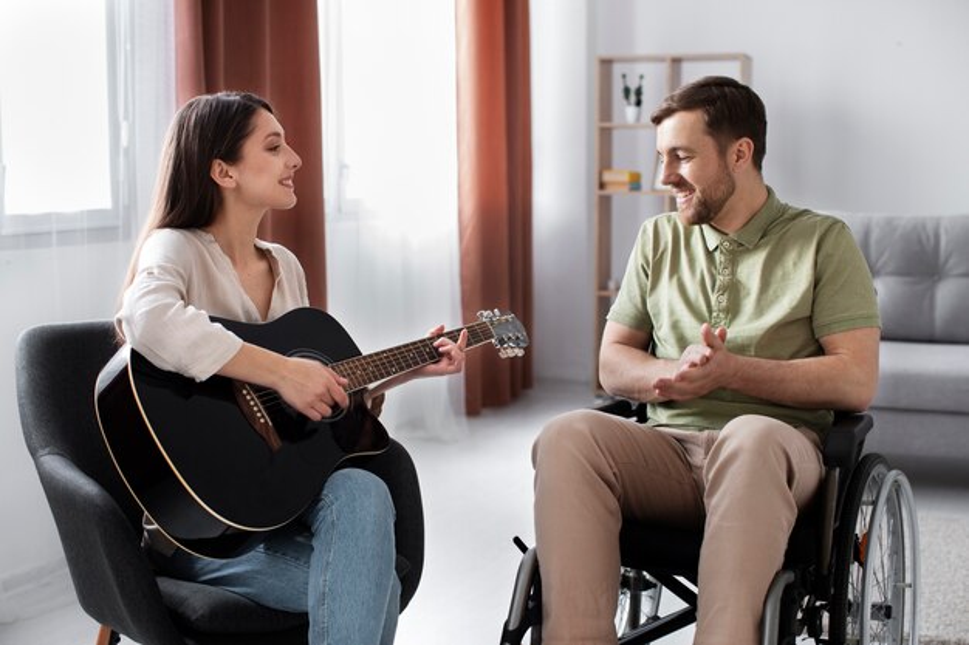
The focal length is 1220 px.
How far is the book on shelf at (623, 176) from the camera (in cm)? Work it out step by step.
Edges: (601, 175), (641, 176)
True span ~ 17.0 cm
Apparent span = sqrt((641 - 601)**2 + (176 - 175)**2) = 40 px
Distance = focal length * true span / apparent span = 1220 * 17.0 / 40 = 518.5 cm
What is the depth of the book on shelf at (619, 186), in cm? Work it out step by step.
Edges: (602, 187), (640, 187)
True span ~ 16.3 cm
Apparent span = 640 - 602 = 38 px
Distance = focal length * true span / apparent span = 1220 * 16.3 / 38 = 523.3 cm
